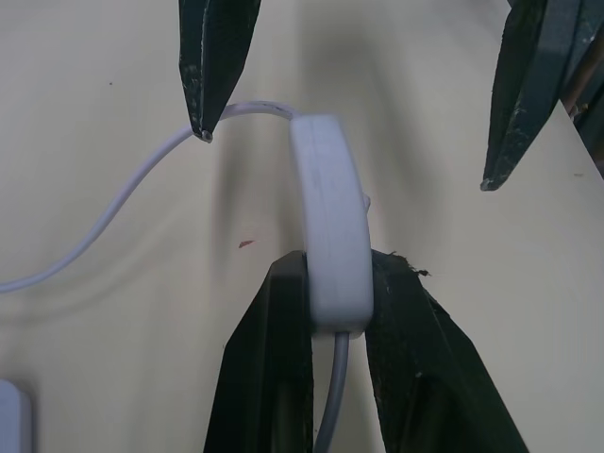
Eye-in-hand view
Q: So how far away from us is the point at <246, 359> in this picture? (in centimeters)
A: 6.4
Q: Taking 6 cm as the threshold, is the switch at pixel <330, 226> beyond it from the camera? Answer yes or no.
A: yes
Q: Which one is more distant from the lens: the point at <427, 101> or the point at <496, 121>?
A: point at <427, 101>
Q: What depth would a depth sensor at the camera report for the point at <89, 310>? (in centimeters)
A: 15.7
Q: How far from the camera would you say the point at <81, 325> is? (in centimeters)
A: 15.4
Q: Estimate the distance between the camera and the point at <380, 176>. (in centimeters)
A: 18.0
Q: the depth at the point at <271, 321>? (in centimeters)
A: 6.7
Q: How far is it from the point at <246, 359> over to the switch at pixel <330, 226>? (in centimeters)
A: 3.2
